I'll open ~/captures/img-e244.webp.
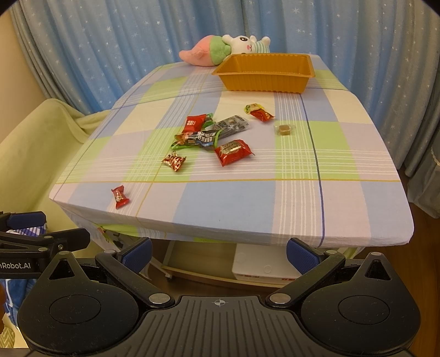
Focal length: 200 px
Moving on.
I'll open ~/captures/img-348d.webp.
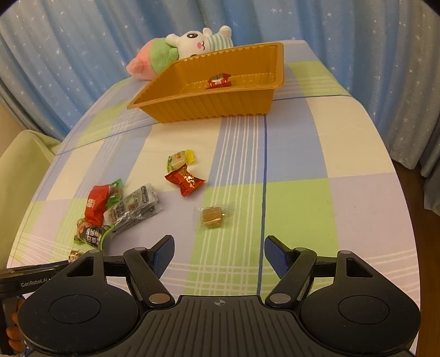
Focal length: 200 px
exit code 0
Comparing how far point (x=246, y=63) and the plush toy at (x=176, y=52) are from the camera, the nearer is point (x=246, y=63).
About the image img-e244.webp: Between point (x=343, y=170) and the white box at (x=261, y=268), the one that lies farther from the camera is the white box at (x=261, y=268).
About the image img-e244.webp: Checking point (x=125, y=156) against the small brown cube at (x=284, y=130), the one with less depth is the small brown cube at (x=284, y=130).
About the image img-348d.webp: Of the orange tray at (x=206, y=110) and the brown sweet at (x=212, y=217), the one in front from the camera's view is the brown sweet.
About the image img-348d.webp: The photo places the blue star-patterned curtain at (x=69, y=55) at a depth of 64.1 centimeters.
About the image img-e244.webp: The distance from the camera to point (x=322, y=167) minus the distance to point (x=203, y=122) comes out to -12.0 centimeters.
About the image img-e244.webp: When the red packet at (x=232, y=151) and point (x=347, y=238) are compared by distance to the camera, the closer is point (x=347, y=238).
